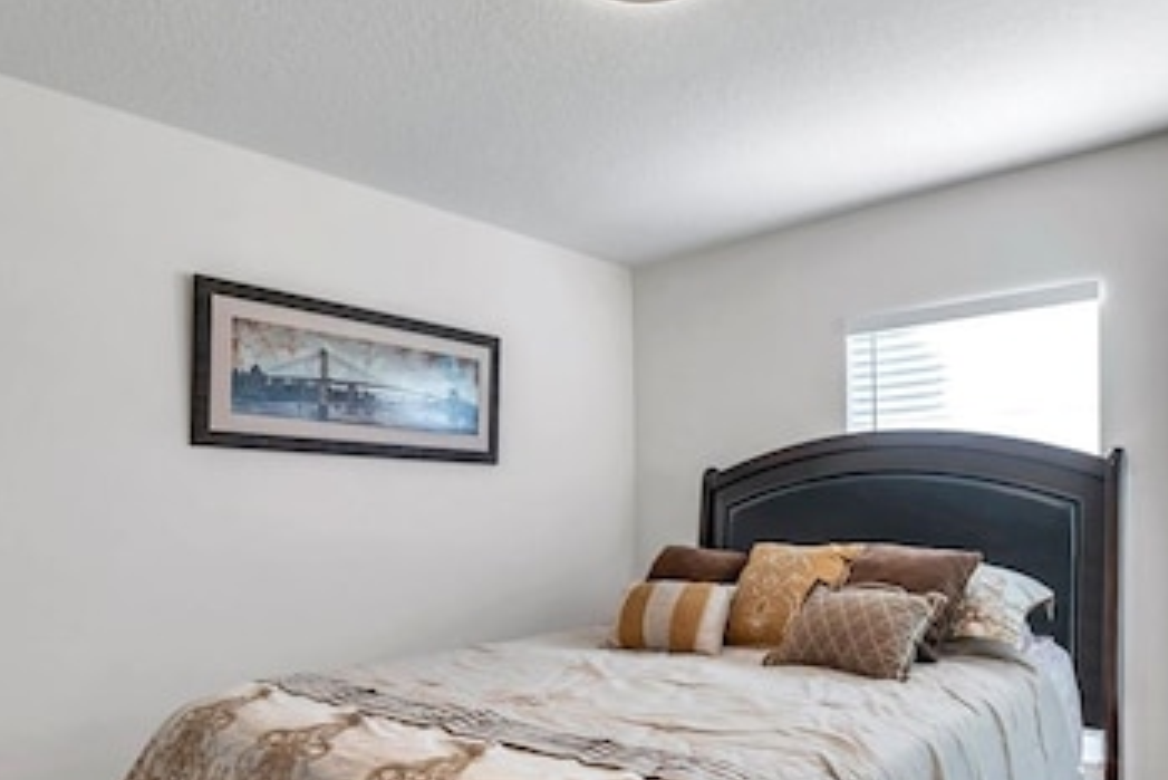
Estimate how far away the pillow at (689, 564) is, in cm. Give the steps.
Opposite edges: (652, 562), (744, 565)
Real size ≈ 34.1 cm
Apparent size = √((744 − 652)² + (565 − 562)²) = 92 px
Focal length ≈ 870 px
Distance from the camera = focal length × real size / apparent size = 870 × 34.1 / 92 = 322.5 cm
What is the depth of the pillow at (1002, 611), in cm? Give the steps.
Opposite edges: (1018, 571), (988, 656)
Real size ≈ 26.6 cm
Apparent size = √((1018 − 988)² + (656 − 571)²) = 90 px
Distance from the camera = focal length × real size / apparent size = 870 × 26.6 / 90 = 257.1 cm
